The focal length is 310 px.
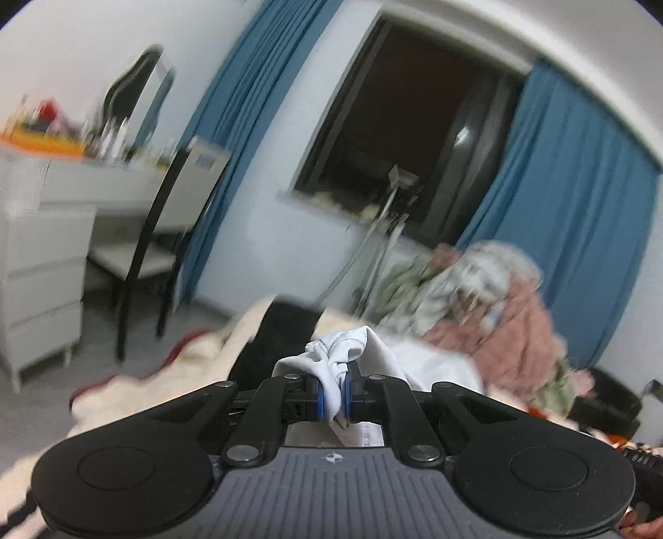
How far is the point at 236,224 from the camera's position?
66.50 inches

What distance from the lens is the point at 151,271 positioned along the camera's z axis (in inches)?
42.09

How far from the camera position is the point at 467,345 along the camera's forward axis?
1.135 metres

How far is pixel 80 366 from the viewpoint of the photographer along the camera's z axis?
876 mm

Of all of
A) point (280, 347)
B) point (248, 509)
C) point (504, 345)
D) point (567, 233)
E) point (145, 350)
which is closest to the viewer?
point (248, 509)

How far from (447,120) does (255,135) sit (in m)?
1.125

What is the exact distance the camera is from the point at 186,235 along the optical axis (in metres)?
1.245

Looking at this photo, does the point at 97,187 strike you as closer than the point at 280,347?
No

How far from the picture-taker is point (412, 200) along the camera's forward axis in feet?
5.564

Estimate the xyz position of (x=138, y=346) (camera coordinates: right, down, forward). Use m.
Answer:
(-0.885, 0.265, 1.178)

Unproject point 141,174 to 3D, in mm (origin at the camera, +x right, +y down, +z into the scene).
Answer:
(-701, -416, 911)

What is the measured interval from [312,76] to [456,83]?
880 mm

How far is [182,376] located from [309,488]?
318 millimetres

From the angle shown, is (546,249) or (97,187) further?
(546,249)

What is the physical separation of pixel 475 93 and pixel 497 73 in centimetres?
25.8

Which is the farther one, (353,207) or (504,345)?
(353,207)

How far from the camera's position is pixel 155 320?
140.8cm

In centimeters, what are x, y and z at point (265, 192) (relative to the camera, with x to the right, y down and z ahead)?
(-38.1, -53.8, 164.6)

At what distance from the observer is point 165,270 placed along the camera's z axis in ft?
3.803

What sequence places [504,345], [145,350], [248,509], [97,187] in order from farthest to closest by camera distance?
[145,350] → [504,345] → [97,187] → [248,509]

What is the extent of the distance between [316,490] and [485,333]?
48.43 inches

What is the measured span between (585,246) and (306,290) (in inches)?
68.28

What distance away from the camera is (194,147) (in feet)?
2.879
